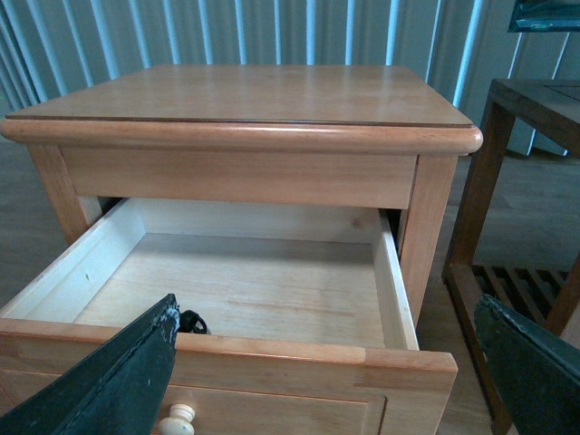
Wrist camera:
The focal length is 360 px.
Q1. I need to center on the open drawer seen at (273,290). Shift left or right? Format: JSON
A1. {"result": "left"}

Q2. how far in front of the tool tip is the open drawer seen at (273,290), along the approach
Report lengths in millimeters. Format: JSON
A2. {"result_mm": 257}

